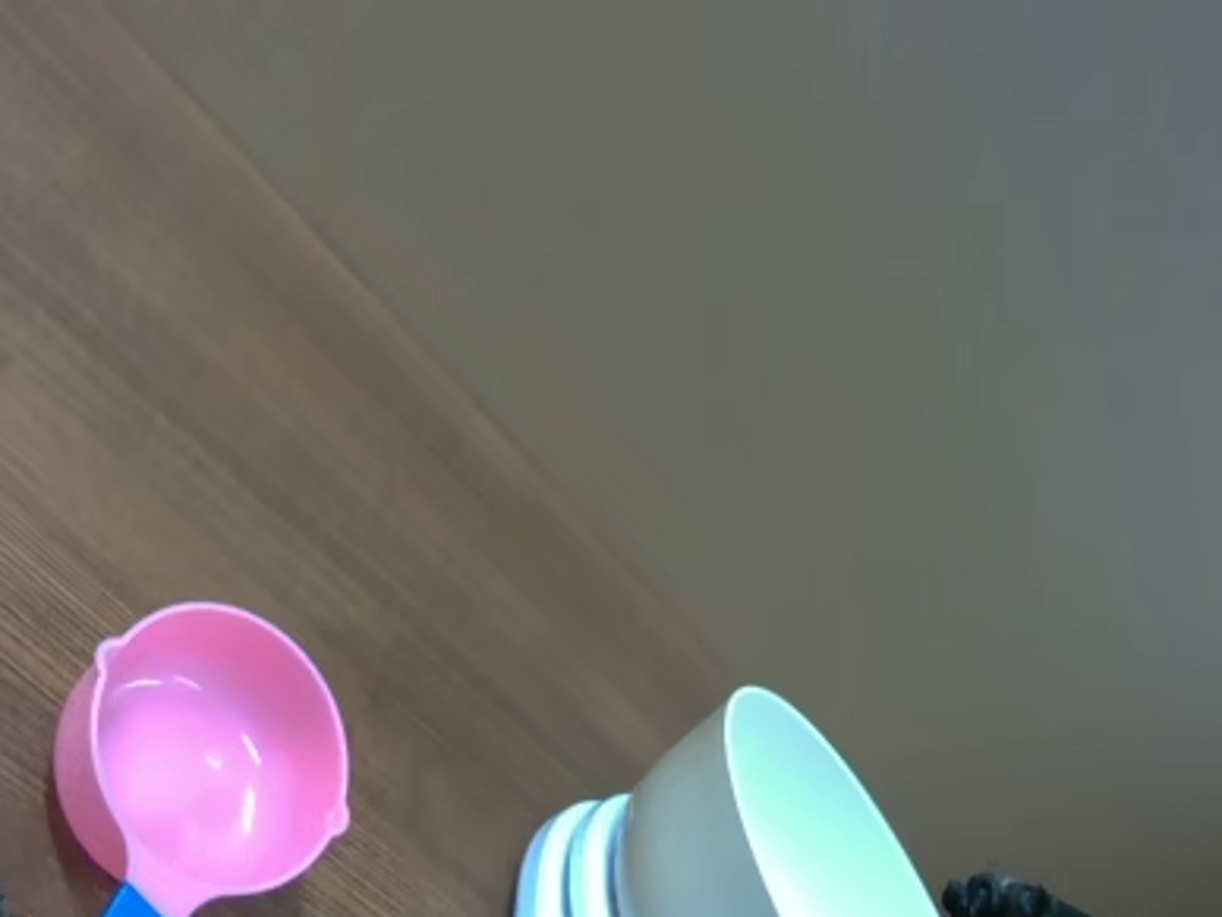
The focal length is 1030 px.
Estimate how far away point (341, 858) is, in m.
0.314
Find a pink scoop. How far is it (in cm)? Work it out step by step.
Pixel: (203, 738)
Edges: (134, 627), (263, 886)
Span in the image = √((263 − 134)² + (886 − 627)²) = 289 px
Real span ≈ 7.3 cm
Depth = focal length × real span / span in the image = 1030 × 7.3 / 289 = 26.0 cm
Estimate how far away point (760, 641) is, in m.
0.695
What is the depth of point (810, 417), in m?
0.609
